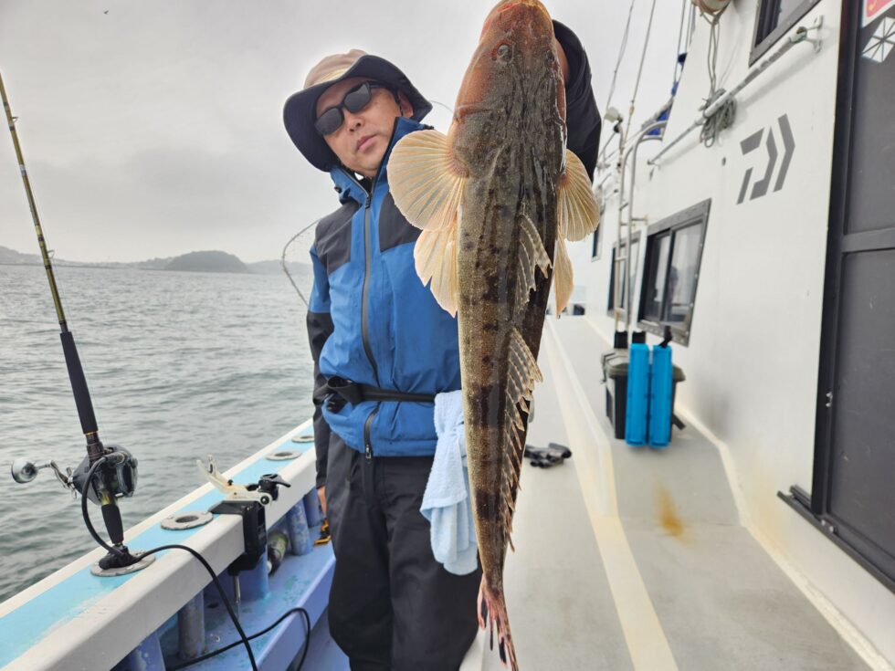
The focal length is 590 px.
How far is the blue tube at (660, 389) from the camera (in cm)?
226.9
